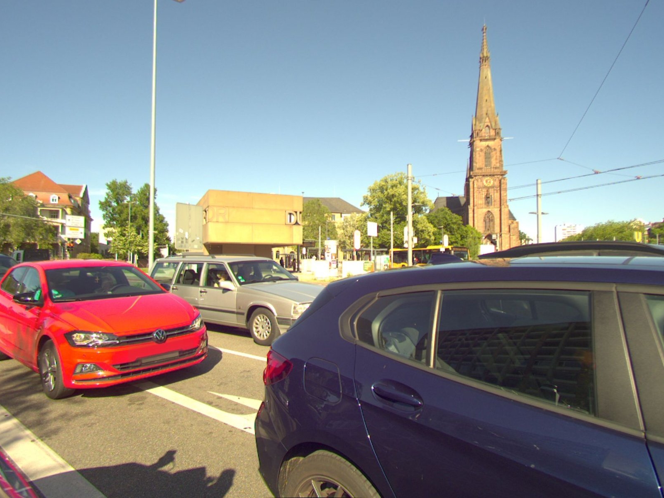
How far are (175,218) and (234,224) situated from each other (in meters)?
24.0

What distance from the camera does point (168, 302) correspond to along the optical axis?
508cm

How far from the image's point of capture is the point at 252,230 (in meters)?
38.7

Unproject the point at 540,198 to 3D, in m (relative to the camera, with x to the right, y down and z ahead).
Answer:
(15.04, -3.59, 30.55)

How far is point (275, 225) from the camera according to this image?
3965 cm

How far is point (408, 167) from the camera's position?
25699mm

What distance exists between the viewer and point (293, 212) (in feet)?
133

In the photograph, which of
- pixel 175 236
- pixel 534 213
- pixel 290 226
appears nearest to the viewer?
pixel 175 236

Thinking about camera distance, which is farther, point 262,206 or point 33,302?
point 262,206

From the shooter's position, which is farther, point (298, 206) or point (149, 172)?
point (298, 206)

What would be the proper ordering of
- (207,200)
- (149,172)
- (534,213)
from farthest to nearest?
(207,200)
(534,213)
(149,172)

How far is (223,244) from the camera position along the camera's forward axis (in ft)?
123

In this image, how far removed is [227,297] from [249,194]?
32699mm

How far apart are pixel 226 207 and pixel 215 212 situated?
1.08 metres

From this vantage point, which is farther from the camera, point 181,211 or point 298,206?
point 298,206

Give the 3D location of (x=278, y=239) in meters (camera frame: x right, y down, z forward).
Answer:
(-5.22, -0.94, 39.65)

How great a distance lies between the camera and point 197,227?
15054mm

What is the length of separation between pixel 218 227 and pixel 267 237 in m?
4.74

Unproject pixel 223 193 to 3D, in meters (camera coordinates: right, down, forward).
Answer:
(-9.97, -5.01, 37.66)

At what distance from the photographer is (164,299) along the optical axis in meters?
5.12

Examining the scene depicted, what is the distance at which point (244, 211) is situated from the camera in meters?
38.4

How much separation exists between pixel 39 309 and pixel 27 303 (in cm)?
26

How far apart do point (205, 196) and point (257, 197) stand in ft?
16.5
